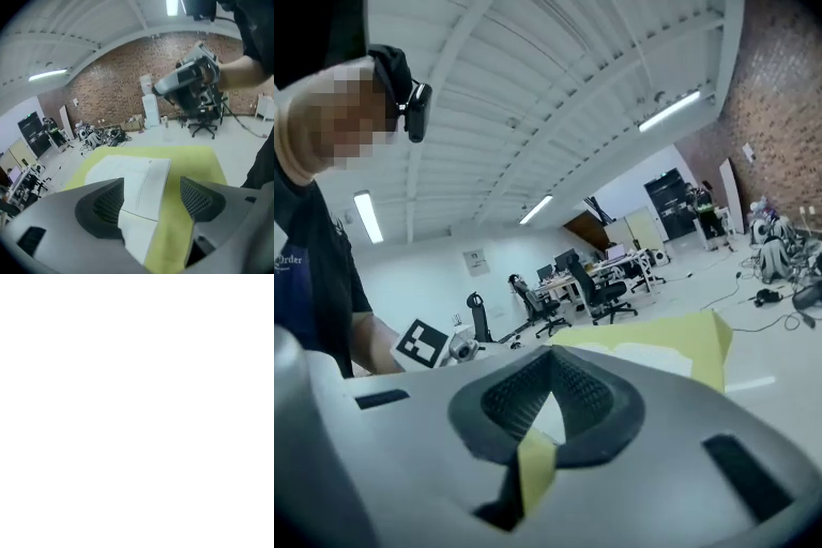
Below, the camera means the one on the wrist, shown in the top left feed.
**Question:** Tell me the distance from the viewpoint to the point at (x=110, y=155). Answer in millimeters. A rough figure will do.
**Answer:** 372 millimeters

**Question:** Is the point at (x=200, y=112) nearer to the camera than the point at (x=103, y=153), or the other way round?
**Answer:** the point at (x=103, y=153)

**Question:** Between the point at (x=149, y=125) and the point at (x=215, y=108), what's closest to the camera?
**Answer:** the point at (x=215, y=108)

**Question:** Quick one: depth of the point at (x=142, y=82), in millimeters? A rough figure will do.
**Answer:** 1794 millimeters

